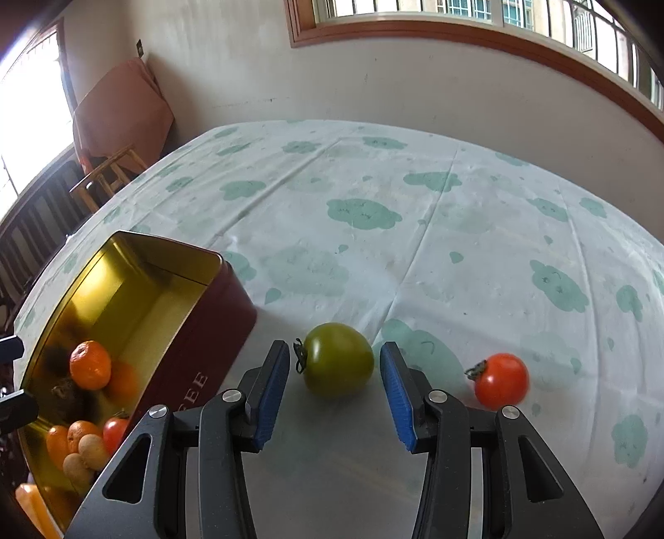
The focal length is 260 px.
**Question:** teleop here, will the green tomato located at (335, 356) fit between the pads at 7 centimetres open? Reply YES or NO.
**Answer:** YES

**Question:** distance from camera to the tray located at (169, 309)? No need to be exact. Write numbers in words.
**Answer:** Seventeen centimetres

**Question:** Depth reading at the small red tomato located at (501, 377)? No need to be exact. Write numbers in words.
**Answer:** Ten centimetres

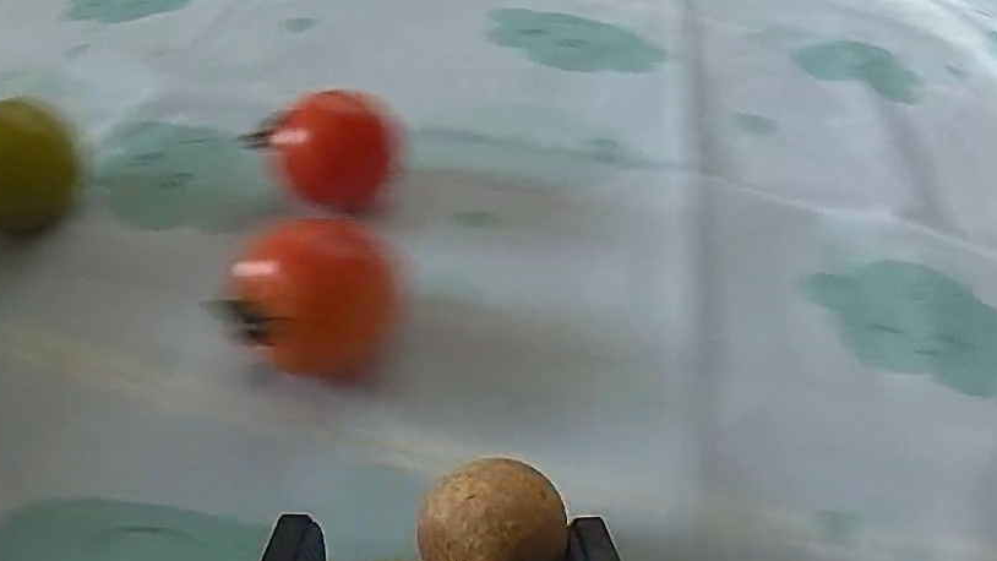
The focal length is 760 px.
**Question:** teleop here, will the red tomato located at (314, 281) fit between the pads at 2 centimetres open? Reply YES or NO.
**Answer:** NO

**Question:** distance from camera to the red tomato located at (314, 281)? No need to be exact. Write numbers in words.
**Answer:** Fourteen centimetres

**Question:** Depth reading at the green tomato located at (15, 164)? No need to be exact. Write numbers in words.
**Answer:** Seventeen centimetres

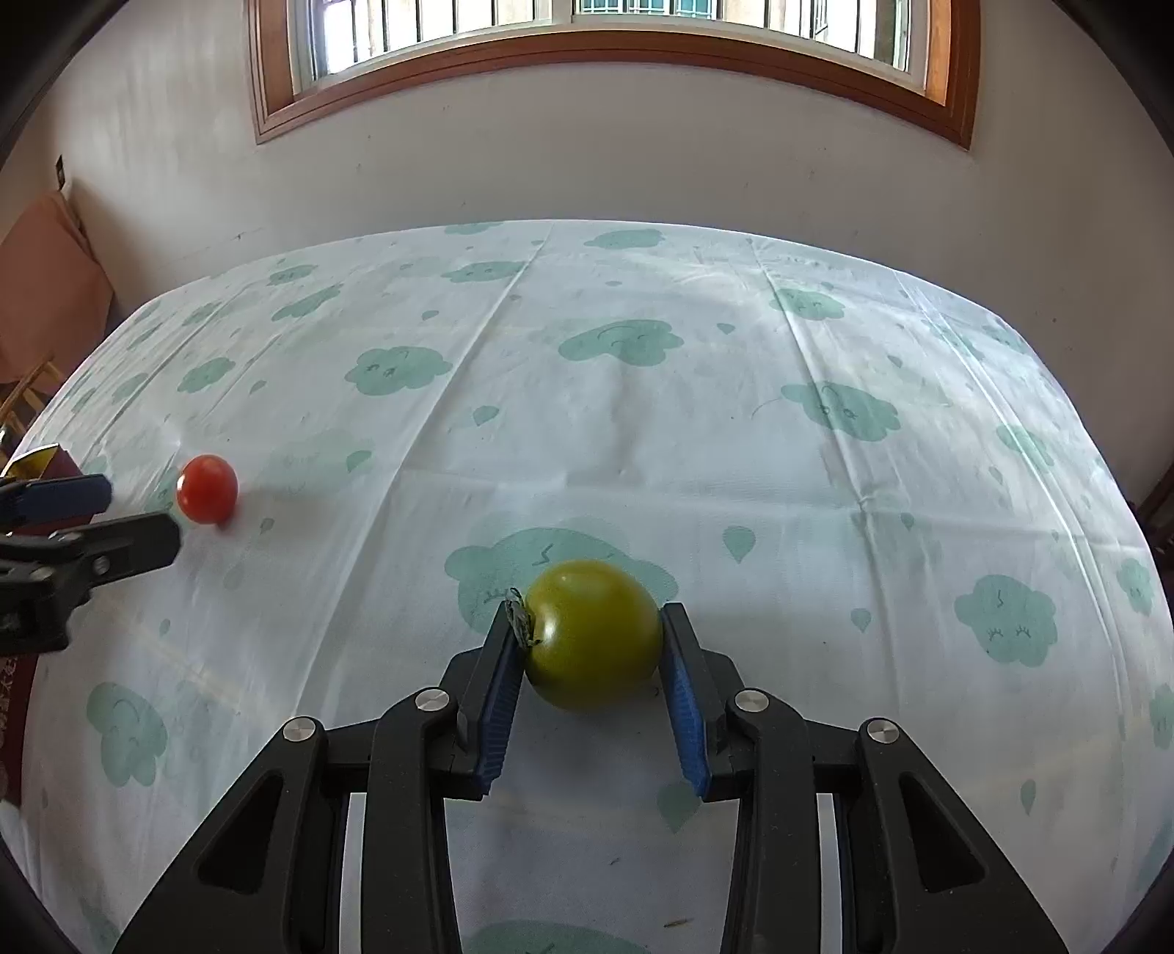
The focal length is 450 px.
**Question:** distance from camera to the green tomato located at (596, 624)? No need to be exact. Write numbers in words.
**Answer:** Ten centimetres

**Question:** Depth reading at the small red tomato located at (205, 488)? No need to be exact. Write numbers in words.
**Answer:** Fourteen centimetres

